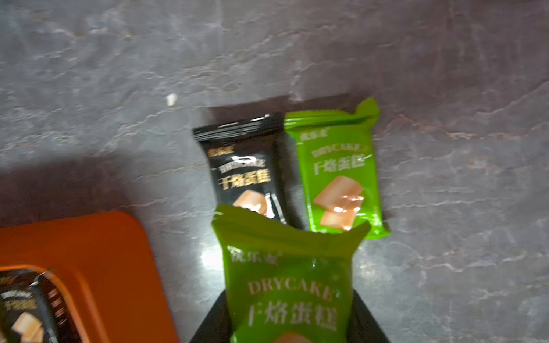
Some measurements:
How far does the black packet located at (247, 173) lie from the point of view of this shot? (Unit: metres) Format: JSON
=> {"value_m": 0.151}
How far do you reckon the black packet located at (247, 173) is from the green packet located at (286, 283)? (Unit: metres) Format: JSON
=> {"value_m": 0.080}
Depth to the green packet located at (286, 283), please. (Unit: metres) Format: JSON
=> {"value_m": 0.080}
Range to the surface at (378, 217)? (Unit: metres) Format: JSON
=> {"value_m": 0.147}
